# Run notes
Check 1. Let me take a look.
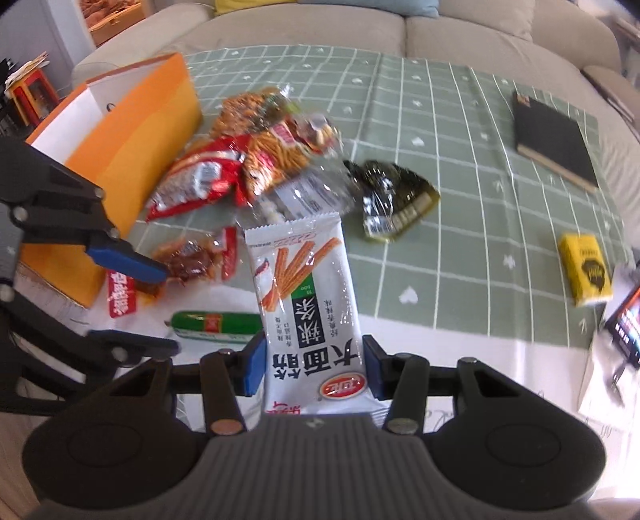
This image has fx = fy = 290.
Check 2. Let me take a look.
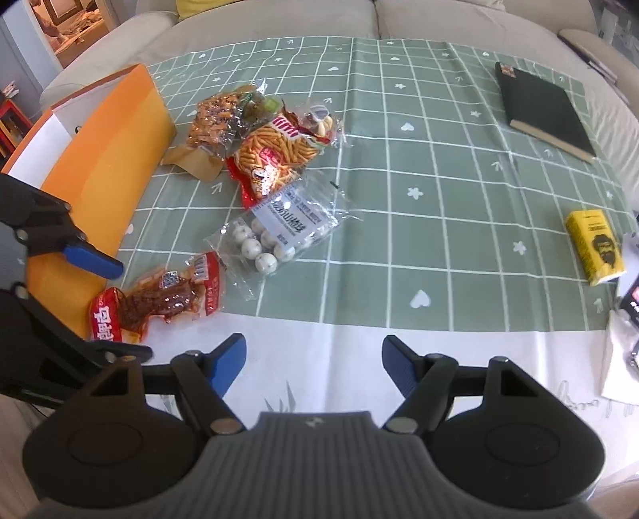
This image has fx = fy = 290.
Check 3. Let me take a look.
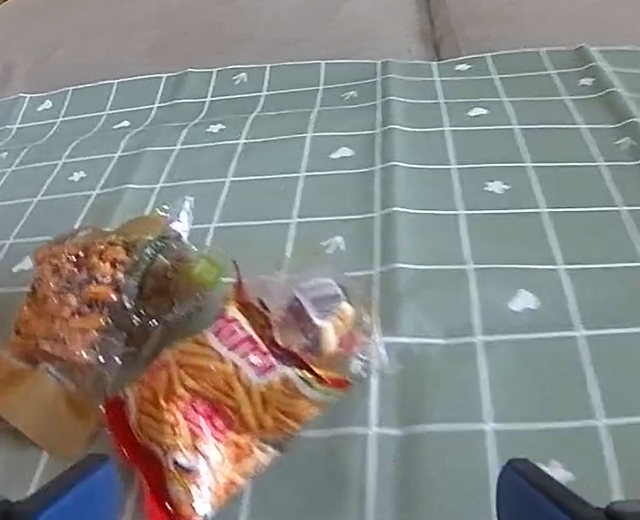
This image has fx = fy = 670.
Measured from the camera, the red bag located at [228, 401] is 23.2 centimetres away.
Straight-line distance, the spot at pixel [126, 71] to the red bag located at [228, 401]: 46.2 centimetres.
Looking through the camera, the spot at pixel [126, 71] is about 60.5 centimetres away.
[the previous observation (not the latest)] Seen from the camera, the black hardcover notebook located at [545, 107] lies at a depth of 28.3 centimetres.
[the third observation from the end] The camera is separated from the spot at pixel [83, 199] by 12.0 centimetres.
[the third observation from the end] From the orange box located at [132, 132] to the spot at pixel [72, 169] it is 8.2 centimetres.
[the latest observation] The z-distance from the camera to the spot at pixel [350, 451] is 25.6 centimetres.
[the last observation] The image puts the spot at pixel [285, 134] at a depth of 46.6 centimetres.
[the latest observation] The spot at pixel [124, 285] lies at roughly 29.3 centimetres from the camera.
